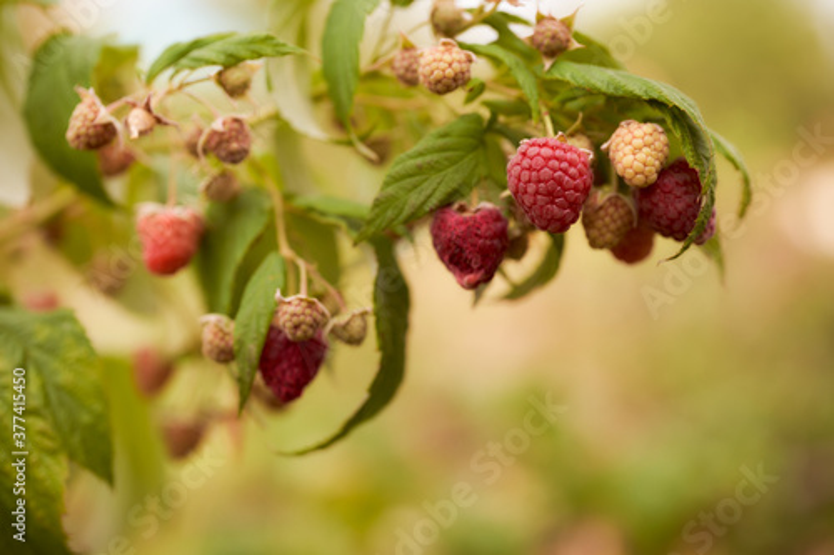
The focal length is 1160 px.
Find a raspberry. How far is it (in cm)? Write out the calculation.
Position in the image: (549, 182)
Edge pixels: (539, 139), (562, 232)
Size in the image = sqrt((562 - 539)^2 + (232 - 139)^2) = 96 px
True size: about 2.1 cm
Depth = focal length * true size / size in the image = 1160 * 2.1 / 96 = 25.4 cm
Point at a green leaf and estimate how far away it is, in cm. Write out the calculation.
Position in the image: (386, 342)
Edge pixels: (344, 437), (392, 244)
Size in the image = sqrt((392 - 344)^2 + (437 - 244)^2) = 199 px
True size: about 5.0 cm
Depth = focal length * true size / size in the image = 1160 * 5.0 / 199 = 29.1 cm
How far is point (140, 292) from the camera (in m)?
0.412
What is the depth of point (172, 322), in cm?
43.0
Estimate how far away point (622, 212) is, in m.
0.271
